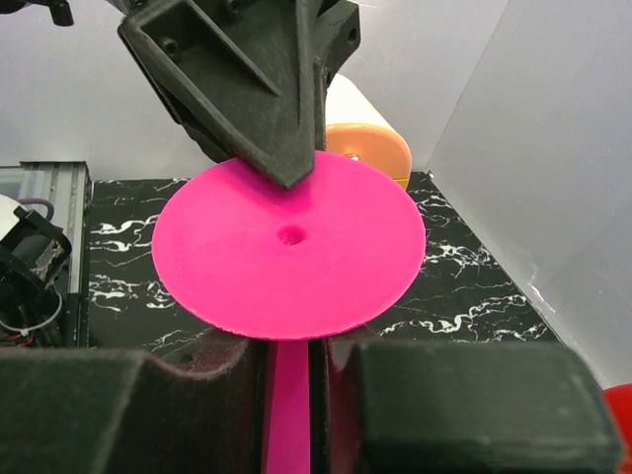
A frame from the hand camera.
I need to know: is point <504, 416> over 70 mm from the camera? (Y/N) N
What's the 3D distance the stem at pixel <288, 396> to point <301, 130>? About 81 mm
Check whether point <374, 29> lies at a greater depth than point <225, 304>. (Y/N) Y
